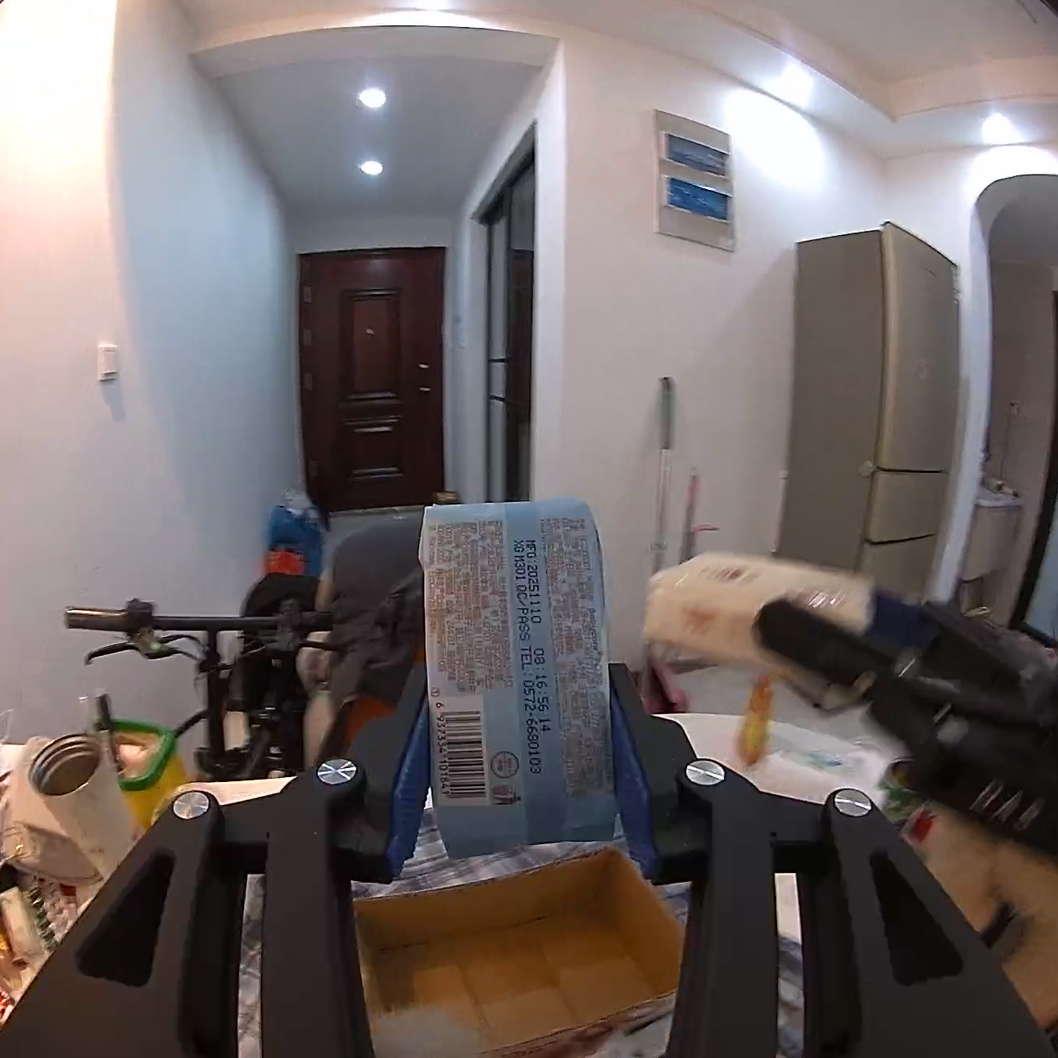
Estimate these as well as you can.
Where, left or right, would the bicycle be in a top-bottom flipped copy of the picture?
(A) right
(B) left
B
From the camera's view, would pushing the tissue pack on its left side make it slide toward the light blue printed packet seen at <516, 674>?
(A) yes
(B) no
B
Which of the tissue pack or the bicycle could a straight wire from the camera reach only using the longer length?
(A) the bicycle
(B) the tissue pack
A
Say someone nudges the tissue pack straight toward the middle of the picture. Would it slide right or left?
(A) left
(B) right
A
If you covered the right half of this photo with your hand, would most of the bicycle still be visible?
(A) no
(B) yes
B
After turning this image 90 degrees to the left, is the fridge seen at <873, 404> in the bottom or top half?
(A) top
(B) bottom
A
